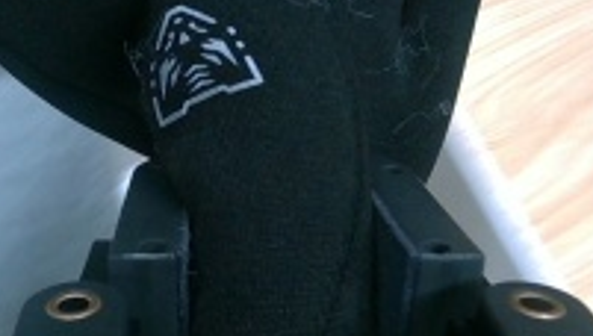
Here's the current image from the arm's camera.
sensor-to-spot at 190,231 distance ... 0.091 m
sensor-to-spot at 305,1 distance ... 0.103 m
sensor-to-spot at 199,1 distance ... 0.101 m
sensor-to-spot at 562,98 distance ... 0.361 m
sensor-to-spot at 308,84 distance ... 0.098 m
